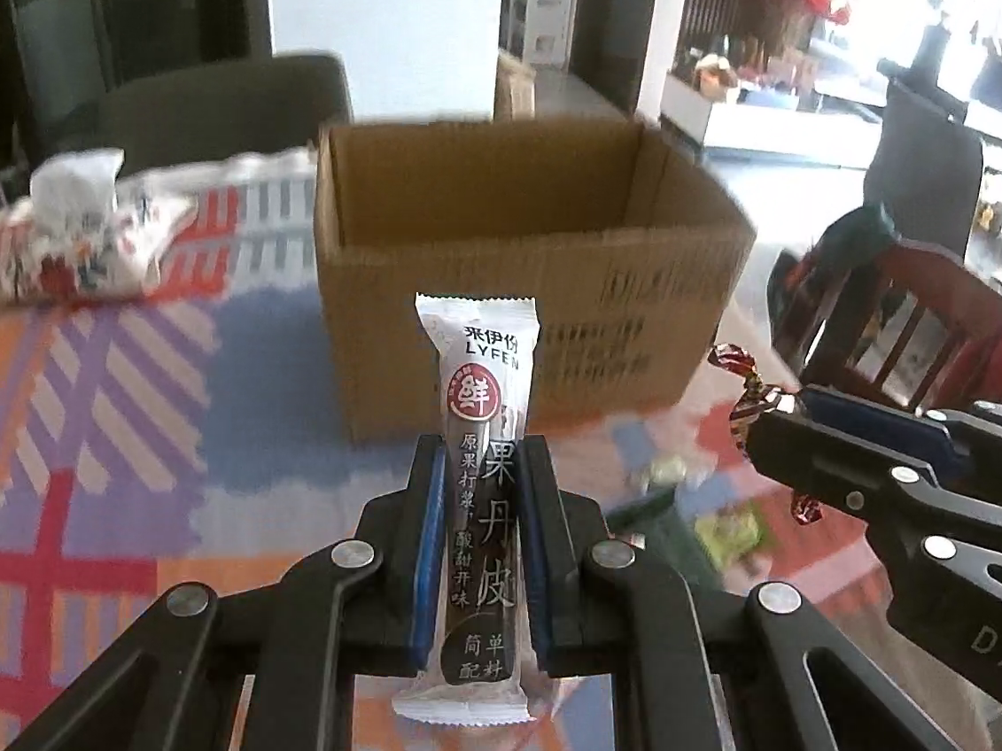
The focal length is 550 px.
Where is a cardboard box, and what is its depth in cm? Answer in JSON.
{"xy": [593, 220], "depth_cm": 42.1}
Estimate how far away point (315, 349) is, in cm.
39.0
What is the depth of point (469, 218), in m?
0.397
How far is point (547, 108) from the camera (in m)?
2.843
